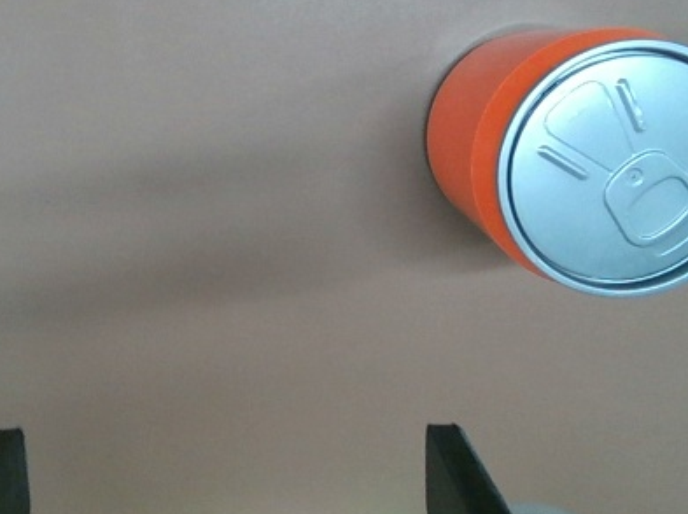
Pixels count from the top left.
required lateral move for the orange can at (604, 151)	right
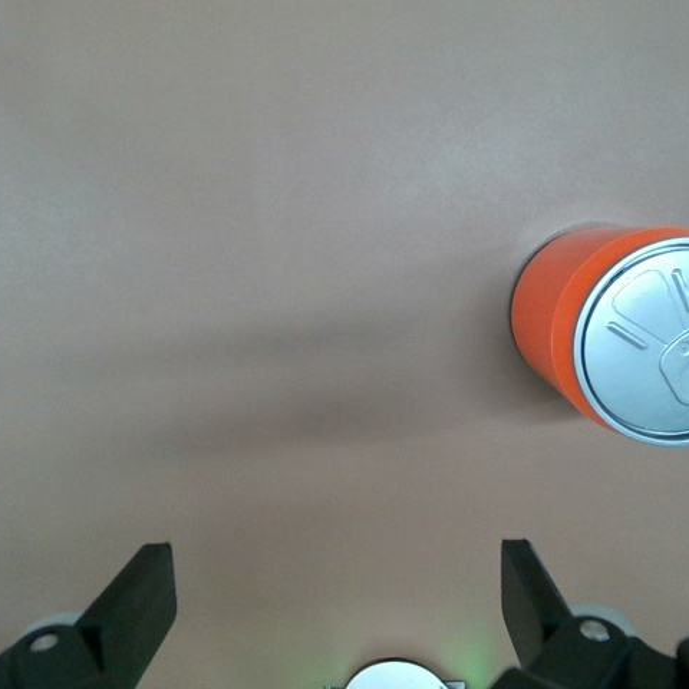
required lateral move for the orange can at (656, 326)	right
